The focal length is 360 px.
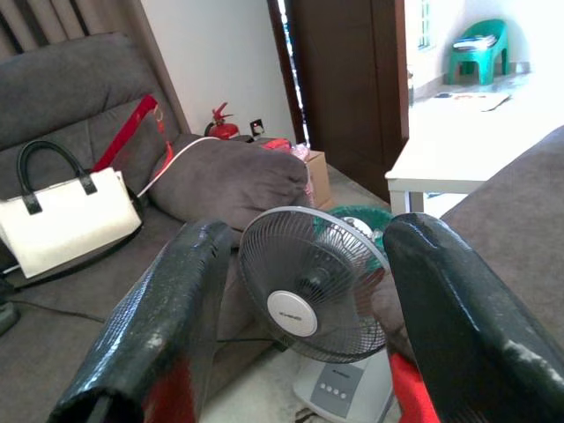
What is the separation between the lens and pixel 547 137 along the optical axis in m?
0.68

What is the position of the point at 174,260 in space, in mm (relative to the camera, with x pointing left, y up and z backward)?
(22, -11, -72)

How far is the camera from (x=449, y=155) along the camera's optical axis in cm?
111.6

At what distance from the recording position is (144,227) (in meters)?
0.96

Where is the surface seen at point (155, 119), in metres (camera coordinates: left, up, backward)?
(0.385, 0.265, -1.064)

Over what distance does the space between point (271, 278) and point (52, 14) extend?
126.9cm

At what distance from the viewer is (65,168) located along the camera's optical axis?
38.47 inches

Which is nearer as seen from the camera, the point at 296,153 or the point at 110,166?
the point at 110,166

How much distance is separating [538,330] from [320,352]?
2.258 feet

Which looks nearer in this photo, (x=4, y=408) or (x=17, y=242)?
(x=4, y=408)

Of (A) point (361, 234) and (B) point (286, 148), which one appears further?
(B) point (286, 148)

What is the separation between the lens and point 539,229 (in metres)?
0.44

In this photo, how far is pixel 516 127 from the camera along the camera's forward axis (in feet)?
3.91

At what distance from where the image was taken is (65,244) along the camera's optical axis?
861mm

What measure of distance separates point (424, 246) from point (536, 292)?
39.1 centimetres

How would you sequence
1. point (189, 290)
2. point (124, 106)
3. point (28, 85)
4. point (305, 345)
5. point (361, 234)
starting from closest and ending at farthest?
point (189, 290), point (361, 234), point (305, 345), point (28, 85), point (124, 106)

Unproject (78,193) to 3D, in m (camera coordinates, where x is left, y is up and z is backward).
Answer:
(0.520, 0.037, -0.897)

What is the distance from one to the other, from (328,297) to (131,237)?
1.807 ft

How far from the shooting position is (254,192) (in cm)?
79.3

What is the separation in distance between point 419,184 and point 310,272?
0.55 meters

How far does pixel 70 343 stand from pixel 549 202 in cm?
83.9

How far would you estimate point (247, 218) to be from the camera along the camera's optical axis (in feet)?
2.52

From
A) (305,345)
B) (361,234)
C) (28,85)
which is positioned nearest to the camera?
(361,234)
